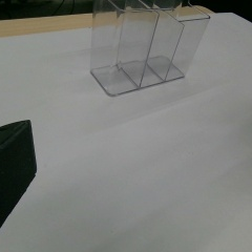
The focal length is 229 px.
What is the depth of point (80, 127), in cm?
23.6
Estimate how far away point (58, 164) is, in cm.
20.3
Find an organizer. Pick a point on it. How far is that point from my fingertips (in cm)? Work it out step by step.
Where the fingertips would meet: at (150, 130), depth ≈ 11.2 cm
Organizer: at (143, 47), depth ≈ 24.4 cm
Ahead = object depth − fingertip depth = 24.4 − 11.2 = 13.2 cm
Right of the fingertips ≈ 0.4 cm
Down from the fingertips ≈ -8.6 cm
Total distance = √(ahead² + right² + down²) = √(13.2² + 0.4² + (-8.6)²) = 15.8 cm
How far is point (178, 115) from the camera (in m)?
0.272
